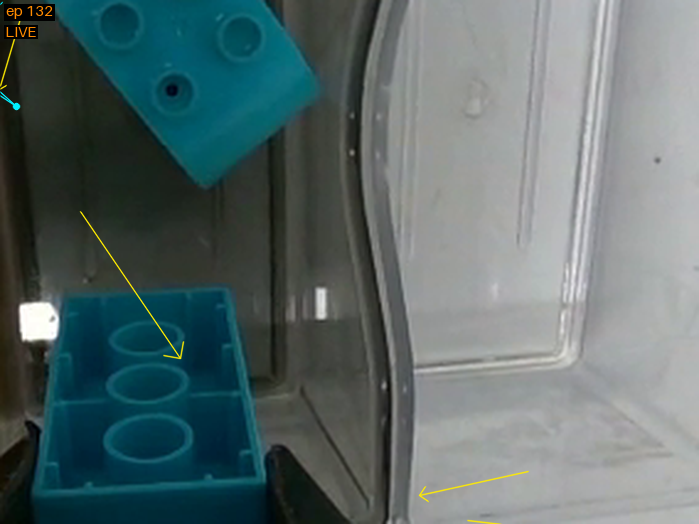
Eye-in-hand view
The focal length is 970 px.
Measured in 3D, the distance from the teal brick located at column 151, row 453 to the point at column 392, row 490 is 0.071 metres.
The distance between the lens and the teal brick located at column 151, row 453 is 0.136 metres.
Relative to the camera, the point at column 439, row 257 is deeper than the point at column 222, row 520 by 0.130 metres.
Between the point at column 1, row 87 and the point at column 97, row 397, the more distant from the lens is the point at column 1, row 87.
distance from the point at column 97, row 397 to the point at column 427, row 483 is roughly 0.088 metres
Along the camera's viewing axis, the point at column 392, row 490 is 0.194 metres out.
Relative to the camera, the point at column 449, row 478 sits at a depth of 0.214 metres.
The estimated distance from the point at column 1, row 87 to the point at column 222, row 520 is 0.129 metres.
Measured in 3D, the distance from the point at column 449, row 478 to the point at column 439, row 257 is 0.063 metres.
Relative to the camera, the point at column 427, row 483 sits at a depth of 0.210 metres.
